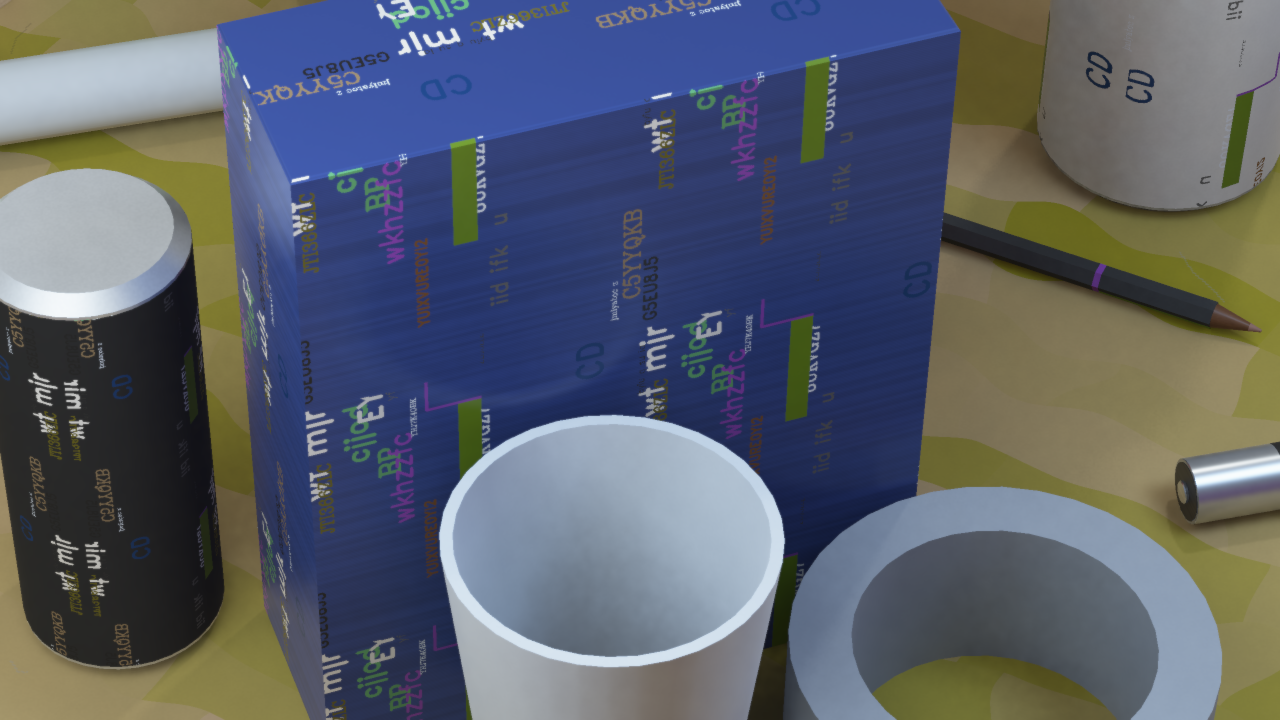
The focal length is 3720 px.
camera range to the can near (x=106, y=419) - 91 centimeters.
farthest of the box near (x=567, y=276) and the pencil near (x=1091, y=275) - The pencil.
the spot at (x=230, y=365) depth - 106 centimeters.
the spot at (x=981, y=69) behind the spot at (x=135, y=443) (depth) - 24 centimeters.
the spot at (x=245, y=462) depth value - 103 centimeters.
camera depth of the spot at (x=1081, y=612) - 96 centimeters.
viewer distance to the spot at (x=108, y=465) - 92 centimeters.
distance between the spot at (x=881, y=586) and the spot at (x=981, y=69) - 26 centimeters.
